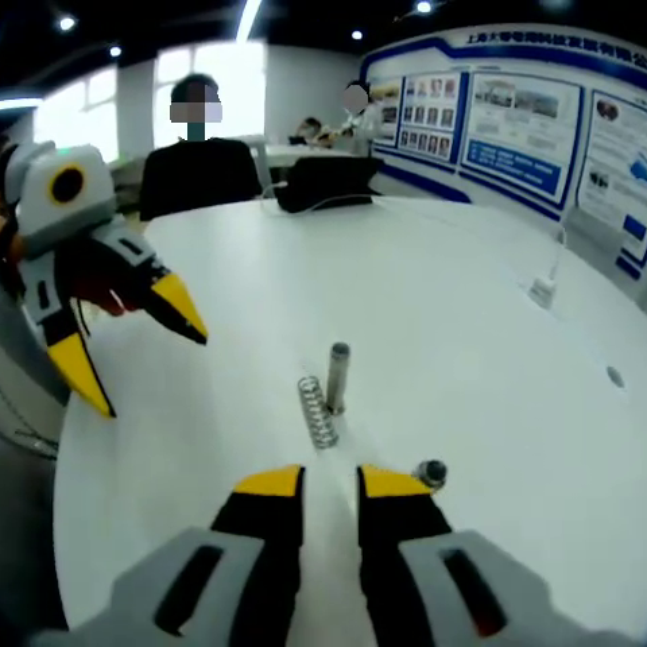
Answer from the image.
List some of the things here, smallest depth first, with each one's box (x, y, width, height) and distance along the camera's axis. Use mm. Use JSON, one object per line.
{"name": "small metal cylinder", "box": [412, 460, 36, 31], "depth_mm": 105}
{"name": "small metal cylinder", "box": [326, 342, 24, 73], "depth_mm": 157}
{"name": "metal spring", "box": [298, 376, 40, 73], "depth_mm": 183}
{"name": "white power adapter", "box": [528, 276, 29, 34], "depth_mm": 323}
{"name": "gray plastic chair", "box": [232, 135, 43, 63], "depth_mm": 1095}
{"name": "blue white poster board", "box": [398, 71, 67, 92], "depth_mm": 2231}
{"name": "blue white poster board", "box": [371, 77, 32, 70], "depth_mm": 2841}

